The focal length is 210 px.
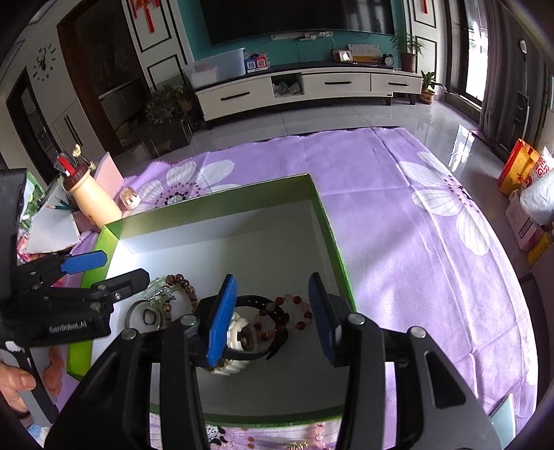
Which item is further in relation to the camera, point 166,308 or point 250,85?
point 250,85

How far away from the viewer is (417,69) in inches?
53.49

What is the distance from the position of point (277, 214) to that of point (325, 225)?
0.271 ft

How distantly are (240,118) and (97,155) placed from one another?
1.854 metres

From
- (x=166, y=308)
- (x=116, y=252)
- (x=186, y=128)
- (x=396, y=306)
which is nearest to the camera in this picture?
(x=396, y=306)

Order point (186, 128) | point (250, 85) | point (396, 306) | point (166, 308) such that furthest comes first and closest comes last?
1. point (186, 128)
2. point (250, 85)
3. point (166, 308)
4. point (396, 306)

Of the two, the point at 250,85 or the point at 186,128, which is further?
the point at 186,128

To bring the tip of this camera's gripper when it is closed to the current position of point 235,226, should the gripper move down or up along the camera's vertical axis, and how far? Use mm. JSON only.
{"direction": "up", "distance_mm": 35}

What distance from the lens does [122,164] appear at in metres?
1.740

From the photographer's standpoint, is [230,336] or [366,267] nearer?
[230,336]

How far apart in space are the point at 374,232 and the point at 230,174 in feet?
0.839

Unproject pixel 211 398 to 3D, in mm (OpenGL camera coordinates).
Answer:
(-58, -162, -144)

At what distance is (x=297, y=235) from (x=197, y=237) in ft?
0.415

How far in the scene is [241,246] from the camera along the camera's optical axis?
255 mm

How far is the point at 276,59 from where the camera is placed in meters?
1.470

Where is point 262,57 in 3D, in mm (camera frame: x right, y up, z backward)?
(-89, 1331, -1308)

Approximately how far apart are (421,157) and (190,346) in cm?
43.3

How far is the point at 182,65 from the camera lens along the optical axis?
1.369 metres

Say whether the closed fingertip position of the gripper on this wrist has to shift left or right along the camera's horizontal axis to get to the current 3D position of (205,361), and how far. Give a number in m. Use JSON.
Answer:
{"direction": "left", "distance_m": 0.025}

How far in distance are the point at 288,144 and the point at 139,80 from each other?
12.631 feet

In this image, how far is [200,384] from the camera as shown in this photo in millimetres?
154

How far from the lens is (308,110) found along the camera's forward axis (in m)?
1.582

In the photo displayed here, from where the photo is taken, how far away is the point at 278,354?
16.8cm

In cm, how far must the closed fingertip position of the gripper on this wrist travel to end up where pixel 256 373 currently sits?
10.3

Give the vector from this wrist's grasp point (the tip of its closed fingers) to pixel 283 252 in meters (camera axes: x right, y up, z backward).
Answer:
(0.010, 0.006, -0.111)

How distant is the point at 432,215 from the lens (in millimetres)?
232

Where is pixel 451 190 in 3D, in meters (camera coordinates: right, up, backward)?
(0.287, 0.056, -0.252)
